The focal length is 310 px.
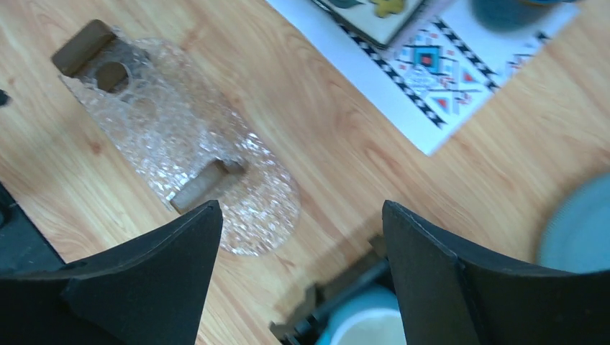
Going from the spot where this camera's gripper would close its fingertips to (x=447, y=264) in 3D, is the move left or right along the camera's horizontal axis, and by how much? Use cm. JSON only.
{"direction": "right", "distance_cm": 4.4}

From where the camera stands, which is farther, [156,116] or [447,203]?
[447,203]

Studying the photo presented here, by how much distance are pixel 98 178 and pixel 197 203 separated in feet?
0.561

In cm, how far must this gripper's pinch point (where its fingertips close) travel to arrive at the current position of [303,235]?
21.1

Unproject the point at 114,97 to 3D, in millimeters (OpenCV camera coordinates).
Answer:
(-176, -69, 289)

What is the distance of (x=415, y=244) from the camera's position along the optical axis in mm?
103

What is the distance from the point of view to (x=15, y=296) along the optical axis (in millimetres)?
46

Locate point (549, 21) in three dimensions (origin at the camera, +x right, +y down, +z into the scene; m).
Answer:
(0.276, -0.166, 0.342)

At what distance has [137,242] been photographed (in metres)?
0.092

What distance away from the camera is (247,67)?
356mm

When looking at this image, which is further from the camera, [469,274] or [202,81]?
[202,81]

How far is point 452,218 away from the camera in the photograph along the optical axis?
34.6cm

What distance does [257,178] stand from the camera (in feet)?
1.161

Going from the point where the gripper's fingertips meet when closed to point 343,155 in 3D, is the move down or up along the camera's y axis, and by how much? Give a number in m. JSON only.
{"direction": "up", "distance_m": 0.035}

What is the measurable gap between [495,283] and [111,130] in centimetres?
31.9

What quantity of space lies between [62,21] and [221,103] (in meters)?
0.217

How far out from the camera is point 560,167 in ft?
1.119

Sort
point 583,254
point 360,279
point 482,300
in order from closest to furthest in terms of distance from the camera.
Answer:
point 482,300
point 360,279
point 583,254

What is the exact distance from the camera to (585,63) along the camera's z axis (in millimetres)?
341

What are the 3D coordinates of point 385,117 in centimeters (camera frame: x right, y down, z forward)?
(9.5, -6.0, 34.9)

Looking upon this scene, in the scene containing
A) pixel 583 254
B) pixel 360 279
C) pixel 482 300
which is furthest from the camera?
pixel 583 254

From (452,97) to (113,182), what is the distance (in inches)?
15.88

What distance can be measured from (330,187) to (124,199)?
0.241 meters

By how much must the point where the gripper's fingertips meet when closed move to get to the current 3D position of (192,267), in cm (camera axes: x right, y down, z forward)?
(-3.3, 1.7, -3.9)

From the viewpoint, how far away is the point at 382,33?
1.080ft

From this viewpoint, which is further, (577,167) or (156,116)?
(577,167)

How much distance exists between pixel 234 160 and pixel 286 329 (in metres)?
0.184
